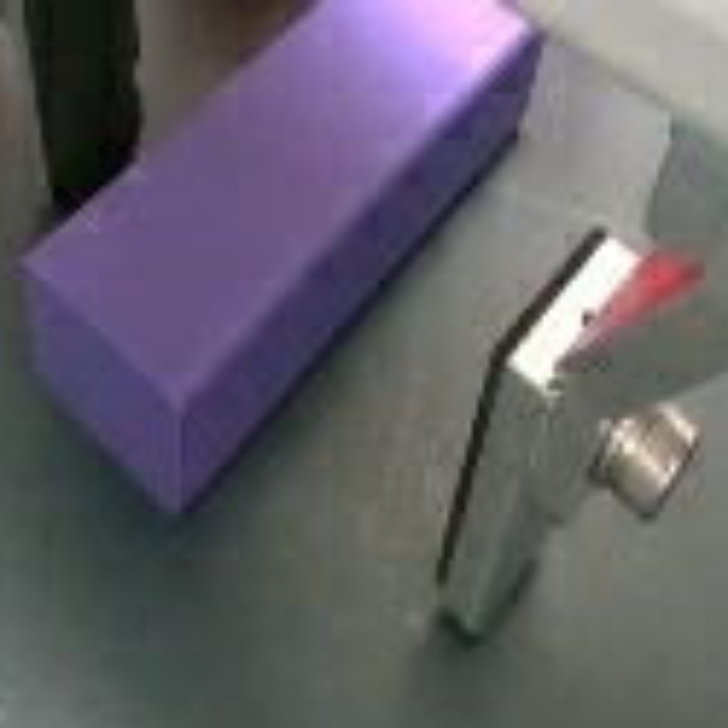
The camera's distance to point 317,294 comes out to 14 cm.
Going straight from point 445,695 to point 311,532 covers 3 cm.
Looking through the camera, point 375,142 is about 15 cm away.
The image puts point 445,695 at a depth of 13 cm.
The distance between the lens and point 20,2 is 15 cm.
